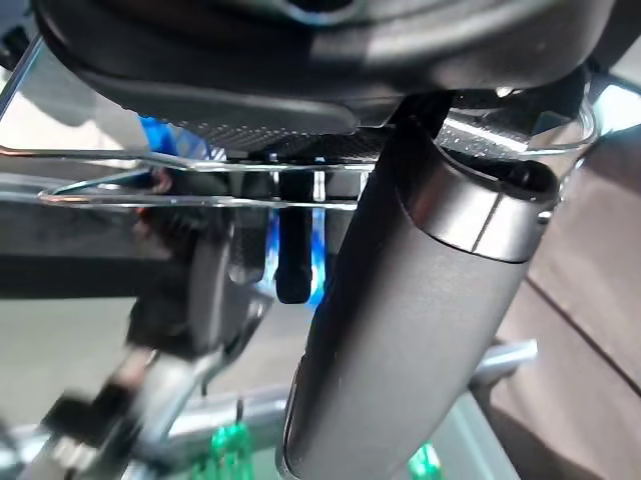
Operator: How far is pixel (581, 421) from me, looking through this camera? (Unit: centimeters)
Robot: 94.0 centimeters
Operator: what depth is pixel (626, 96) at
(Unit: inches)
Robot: 31.2 inches
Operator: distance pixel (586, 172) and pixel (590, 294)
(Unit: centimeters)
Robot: 34.7 centimeters
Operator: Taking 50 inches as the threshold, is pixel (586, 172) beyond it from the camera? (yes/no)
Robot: no
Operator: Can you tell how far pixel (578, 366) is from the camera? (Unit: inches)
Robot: 37.6 inches
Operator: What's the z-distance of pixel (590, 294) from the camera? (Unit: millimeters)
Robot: 902 millimeters
